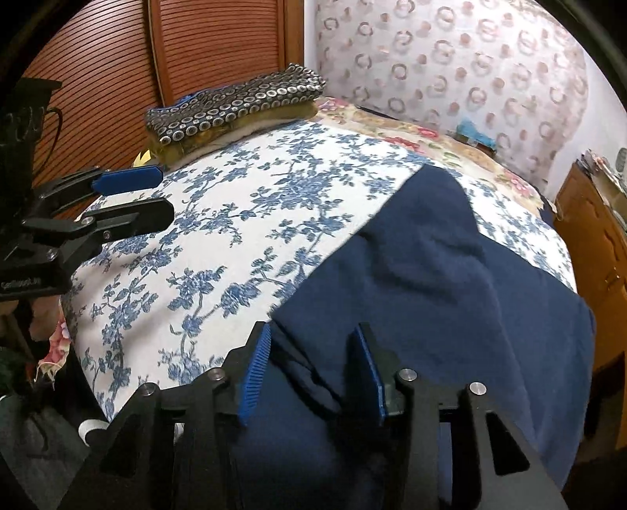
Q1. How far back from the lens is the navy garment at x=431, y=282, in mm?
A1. 137 millimetres

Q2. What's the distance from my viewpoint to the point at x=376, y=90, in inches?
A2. 61.7 inches

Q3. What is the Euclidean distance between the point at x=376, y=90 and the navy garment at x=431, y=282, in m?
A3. 2.091 metres

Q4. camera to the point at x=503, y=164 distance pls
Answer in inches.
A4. 52.1 inches

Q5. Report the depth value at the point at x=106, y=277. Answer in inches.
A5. 6.9 inches

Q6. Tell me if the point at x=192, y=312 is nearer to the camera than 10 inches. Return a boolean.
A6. true

